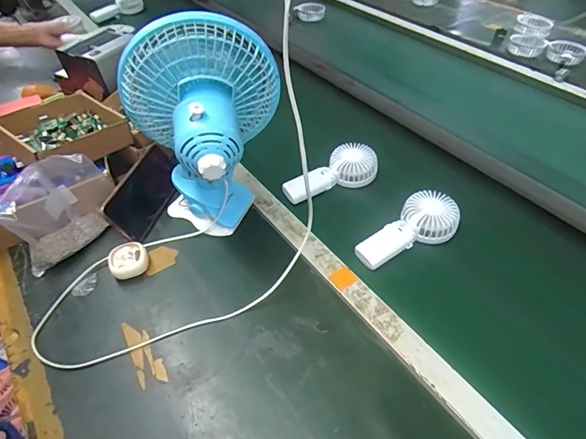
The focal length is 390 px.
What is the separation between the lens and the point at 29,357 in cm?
48.9

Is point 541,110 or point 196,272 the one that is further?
point 541,110

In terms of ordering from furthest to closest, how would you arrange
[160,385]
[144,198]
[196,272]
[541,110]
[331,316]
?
1. [541,110]
2. [144,198]
3. [196,272]
4. [331,316]
5. [160,385]

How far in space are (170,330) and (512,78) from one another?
3.245 feet

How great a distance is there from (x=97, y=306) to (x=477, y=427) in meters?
0.503

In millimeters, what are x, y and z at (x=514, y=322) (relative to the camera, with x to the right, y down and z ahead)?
(426, 199, 740)

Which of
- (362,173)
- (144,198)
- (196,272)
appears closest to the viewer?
(196,272)

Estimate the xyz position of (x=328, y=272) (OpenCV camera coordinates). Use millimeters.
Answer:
(52, 78, 571)

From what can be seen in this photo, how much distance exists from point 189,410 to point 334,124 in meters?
0.775

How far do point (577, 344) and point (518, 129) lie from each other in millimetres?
572

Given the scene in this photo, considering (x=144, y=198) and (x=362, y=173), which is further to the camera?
(x=144, y=198)

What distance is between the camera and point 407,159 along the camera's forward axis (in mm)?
943

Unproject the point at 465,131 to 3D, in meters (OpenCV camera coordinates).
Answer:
(0.496, -0.252, 1.105)

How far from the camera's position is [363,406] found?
44.5 centimetres

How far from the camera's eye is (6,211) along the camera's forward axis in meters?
0.506

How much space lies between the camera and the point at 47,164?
21.42 inches

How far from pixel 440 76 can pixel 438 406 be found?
3.126 feet

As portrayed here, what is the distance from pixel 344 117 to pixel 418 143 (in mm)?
200

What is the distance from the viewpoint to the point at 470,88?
1068 millimetres

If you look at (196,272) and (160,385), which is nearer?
(160,385)

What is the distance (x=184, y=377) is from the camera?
0.475 m

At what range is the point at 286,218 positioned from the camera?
642 millimetres

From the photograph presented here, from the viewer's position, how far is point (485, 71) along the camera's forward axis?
102.6 cm
